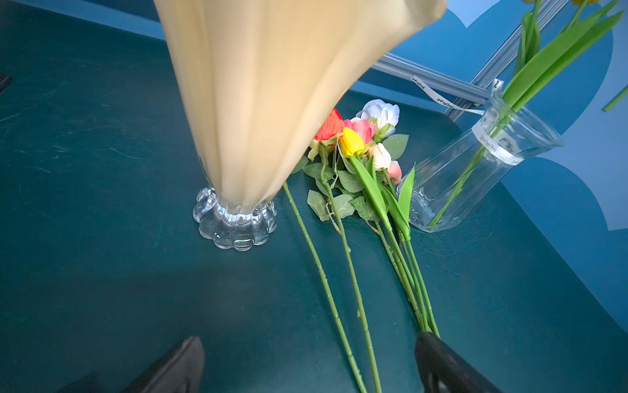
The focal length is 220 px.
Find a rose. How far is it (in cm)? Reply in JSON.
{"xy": [378, 152], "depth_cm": 35.1}
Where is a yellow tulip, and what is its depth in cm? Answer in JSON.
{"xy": [352, 143], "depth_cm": 32.7}
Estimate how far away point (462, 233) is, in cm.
38.6
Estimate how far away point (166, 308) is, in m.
0.18
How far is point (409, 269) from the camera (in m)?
0.30
